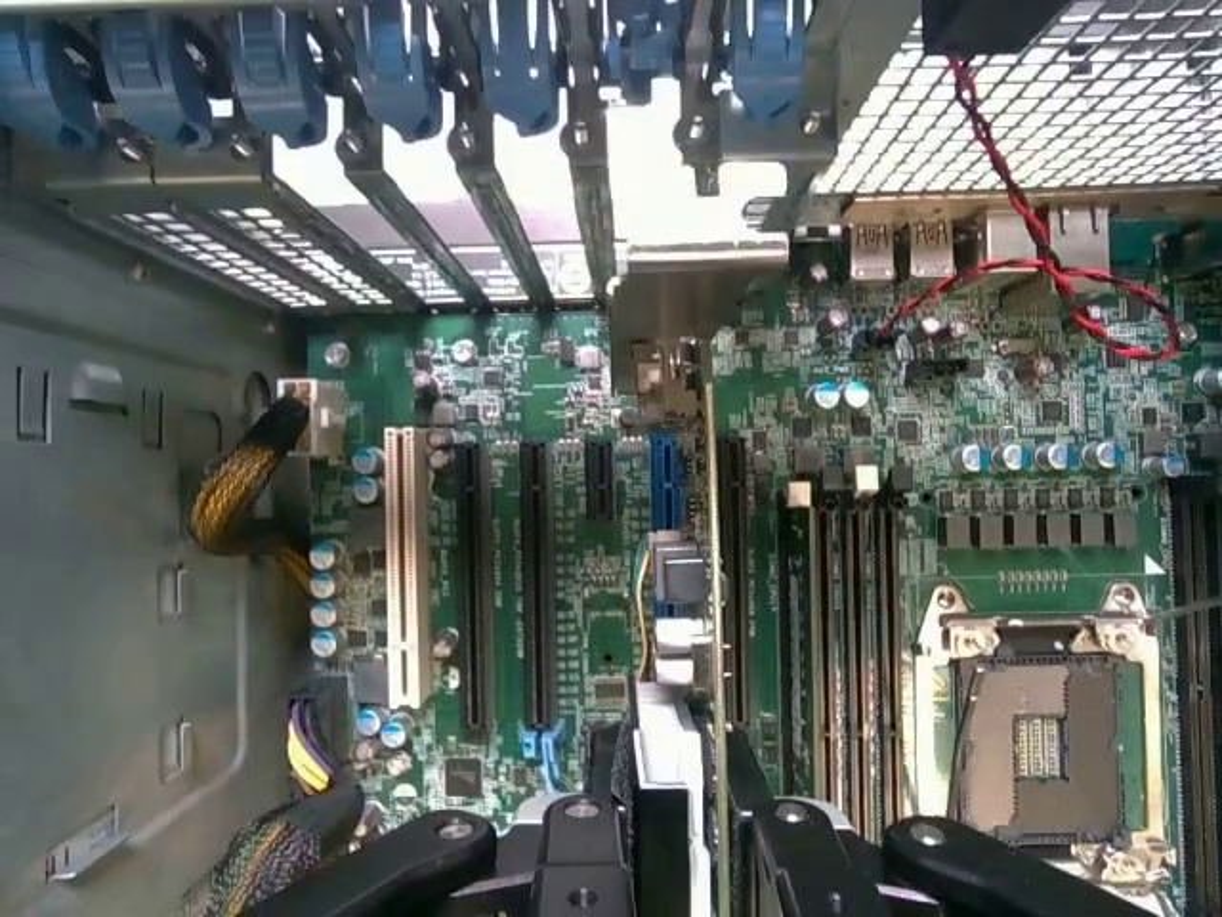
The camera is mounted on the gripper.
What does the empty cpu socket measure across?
4.8 centimeters
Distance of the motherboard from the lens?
24.4 centimeters
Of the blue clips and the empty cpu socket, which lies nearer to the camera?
the blue clips
